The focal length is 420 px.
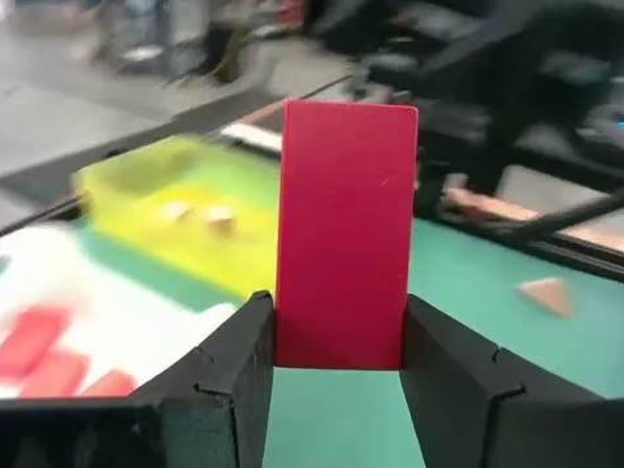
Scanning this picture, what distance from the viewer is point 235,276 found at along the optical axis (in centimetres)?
41.0

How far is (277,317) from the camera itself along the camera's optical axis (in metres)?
0.096

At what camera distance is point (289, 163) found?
95mm

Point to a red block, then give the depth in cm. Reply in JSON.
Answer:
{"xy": [346, 234], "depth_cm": 9.5}

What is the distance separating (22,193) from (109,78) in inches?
88.08

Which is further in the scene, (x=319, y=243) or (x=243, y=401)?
(x=319, y=243)

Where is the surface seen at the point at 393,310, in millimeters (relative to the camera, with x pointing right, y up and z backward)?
(18, -17, -97)

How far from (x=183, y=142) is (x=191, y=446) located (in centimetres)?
59.4

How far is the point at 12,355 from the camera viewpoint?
0.966ft

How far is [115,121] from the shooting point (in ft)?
9.966

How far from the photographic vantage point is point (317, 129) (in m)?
0.095

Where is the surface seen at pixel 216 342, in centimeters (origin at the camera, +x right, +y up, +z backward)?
(-1.7, -2.0, -7.6)

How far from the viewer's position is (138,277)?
0.416 metres

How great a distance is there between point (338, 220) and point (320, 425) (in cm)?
26.3

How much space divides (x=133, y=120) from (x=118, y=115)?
0.139 m

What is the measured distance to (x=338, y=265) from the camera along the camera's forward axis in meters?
0.095

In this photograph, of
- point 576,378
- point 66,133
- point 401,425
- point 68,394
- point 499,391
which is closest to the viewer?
point 499,391

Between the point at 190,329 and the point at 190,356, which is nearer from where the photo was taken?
the point at 190,356
